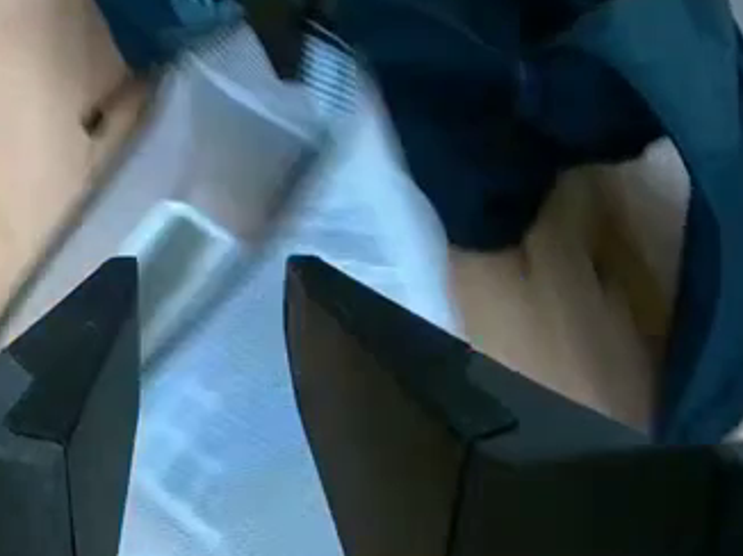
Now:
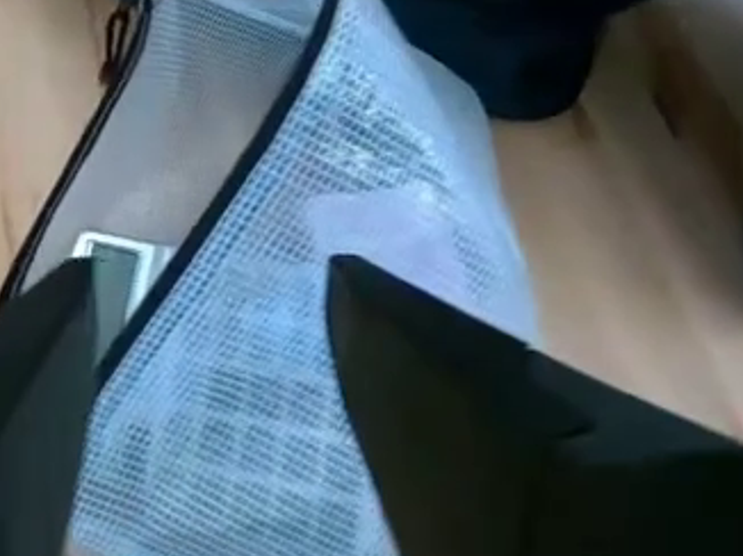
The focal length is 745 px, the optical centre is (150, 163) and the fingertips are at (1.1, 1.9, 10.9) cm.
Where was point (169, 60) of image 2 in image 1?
[178, 133]
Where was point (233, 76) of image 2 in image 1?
[228, 157]
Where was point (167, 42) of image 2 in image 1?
[179, 117]
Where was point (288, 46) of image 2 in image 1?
[284, 142]
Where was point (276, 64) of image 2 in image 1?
[271, 156]
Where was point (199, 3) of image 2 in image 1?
[208, 87]
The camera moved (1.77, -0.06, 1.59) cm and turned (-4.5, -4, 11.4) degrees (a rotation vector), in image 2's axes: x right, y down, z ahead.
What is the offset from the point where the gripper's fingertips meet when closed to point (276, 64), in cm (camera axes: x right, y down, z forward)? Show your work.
Same point in image 1: (271, 156)
Lens distortion: small
Without the rotation = (271, 156) rotated by (4.5, 4, -11.4) degrees = (316, 68)
Disparity in x = 316 - 276 = 40 px
Pixels from centre = 316 - 150 = 166 px
Depth = (focal length * move right - pixels from centre * move ahead) / disparity = (745 * 1.77 - 166 * 1.59) / 40 = (1318.65 - 263.94) / 40 = 1054.71 / 40 = 26.4 cm
Right of the camera = (x - centre x) * depth / focal length = (276 - 150) * 26.4 / 745 = 4.5 cm
Down from the camera = (y - centre y) * depth / focal length = (64 - 163) * 26.4 / 745 = -3.5 cm
From the fingertips = (right, down, depth) - fingertips = (4.5, -3.5, 26.4) - (1.1, 1.9, 10.9) = (3.4, -5.4, 15.5) cm
Would the fingertips close on that exact spot? no
